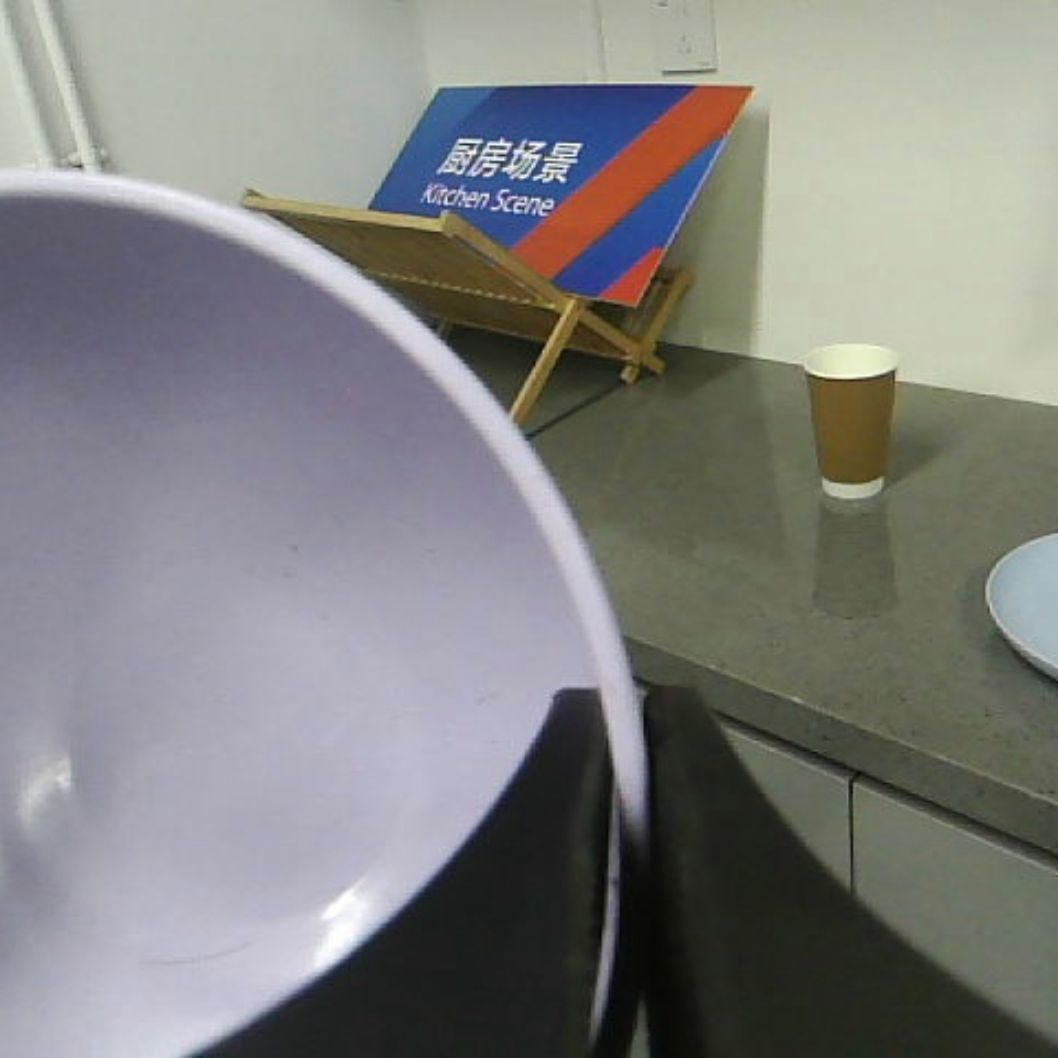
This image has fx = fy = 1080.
Where is the folding wooden rack at [439, 263] relative to the brown paper cup in the image, left or right?
[A] right
[B] left
B
Hey, can you tell me if the brown paper cup is wider than 10 centimeters?
[A] Yes
[B] No
B
